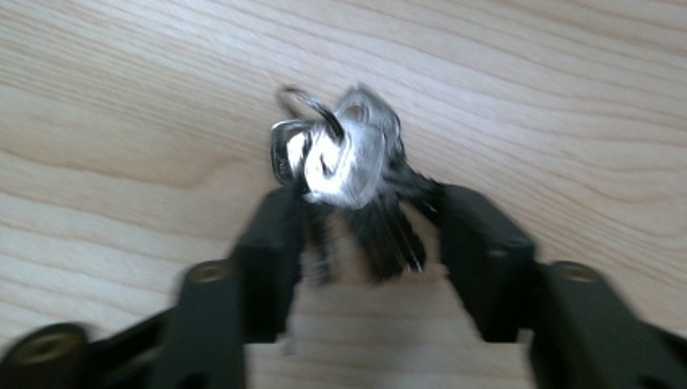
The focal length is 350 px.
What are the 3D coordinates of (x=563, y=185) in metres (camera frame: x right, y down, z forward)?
(0.069, -0.003, 0.110)

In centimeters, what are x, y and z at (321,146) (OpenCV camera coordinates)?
(-0.5, -1.2, 8.8)

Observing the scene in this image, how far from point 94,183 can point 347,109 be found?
0.255 feet

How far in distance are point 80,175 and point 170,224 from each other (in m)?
0.030

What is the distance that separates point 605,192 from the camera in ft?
0.364

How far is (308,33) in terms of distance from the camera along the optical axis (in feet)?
0.330

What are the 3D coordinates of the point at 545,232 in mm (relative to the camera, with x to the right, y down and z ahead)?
(65, 12, 112)

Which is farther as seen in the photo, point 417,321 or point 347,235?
point 417,321

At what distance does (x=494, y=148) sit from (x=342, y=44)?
0.181ft

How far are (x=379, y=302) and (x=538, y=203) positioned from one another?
0.059 metres

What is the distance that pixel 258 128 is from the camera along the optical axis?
0.104 meters

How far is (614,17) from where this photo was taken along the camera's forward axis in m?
0.104

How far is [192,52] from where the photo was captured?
10.0cm

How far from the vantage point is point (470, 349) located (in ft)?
0.380

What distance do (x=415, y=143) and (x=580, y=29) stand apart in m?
0.060

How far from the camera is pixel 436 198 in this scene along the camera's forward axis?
9.2cm

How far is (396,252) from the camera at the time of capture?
0.095 meters

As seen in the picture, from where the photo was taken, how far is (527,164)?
108 millimetres
